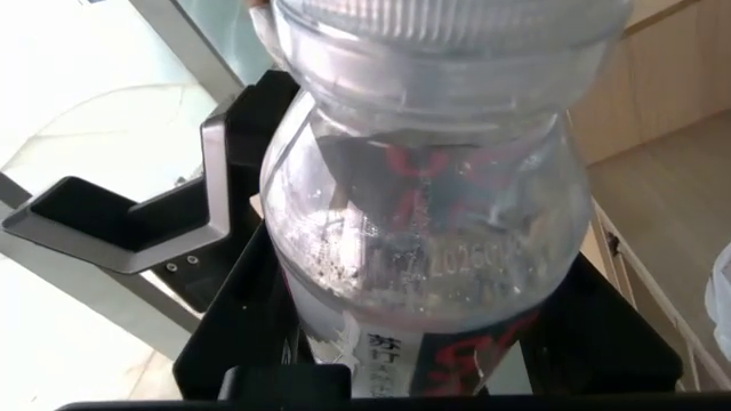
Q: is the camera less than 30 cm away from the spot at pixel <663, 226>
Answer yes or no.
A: no
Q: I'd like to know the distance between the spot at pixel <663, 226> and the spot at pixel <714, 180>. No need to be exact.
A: It comes to 13 cm.
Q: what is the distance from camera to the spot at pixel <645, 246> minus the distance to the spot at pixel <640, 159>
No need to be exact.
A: I'd say -14 cm.
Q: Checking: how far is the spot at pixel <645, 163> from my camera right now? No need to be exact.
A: The spot at pixel <645, 163> sits about 76 cm away.
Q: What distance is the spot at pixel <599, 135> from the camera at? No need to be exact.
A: About 79 cm from the camera.
